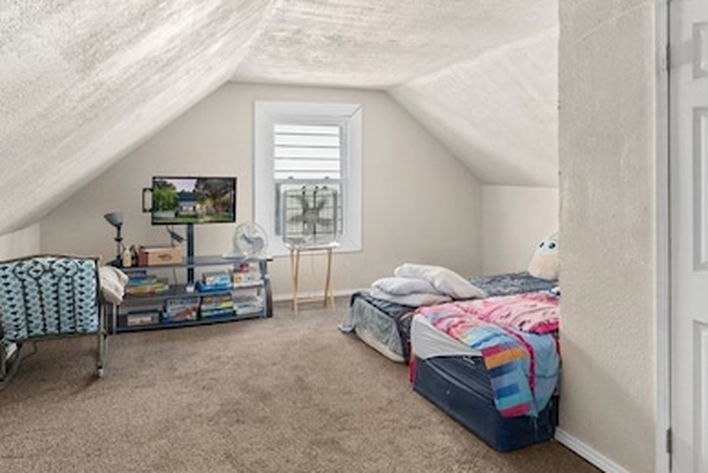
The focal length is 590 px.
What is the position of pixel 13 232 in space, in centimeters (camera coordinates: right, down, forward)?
(-247, -4, 467)

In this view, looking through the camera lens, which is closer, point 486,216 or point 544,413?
point 544,413

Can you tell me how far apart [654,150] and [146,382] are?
320cm

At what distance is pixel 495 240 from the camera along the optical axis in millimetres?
6481

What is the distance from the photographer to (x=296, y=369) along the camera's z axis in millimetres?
3974

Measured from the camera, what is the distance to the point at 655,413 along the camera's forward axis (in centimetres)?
213

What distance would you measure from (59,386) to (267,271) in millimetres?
2215

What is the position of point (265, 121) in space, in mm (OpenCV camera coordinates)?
(-862, -1158, 5960)

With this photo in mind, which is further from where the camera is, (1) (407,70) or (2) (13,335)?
(1) (407,70)

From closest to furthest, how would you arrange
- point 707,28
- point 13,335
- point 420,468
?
point 707,28, point 420,468, point 13,335

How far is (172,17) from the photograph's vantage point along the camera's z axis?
1.80 m

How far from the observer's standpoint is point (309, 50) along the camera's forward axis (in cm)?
429

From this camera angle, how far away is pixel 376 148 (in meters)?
6.29

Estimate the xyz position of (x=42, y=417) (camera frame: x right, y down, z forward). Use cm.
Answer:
(-160, 93, 335)

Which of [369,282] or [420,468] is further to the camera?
[369,282]

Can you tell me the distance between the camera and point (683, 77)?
1946mm

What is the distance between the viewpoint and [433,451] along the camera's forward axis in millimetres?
2712

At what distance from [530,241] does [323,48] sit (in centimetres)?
294

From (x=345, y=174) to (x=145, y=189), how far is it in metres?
1.95

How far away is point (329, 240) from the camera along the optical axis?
20.5ft

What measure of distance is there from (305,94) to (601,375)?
14.4ft

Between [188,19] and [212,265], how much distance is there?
12.6 feet

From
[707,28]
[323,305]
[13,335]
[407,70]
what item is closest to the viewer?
[707,28]
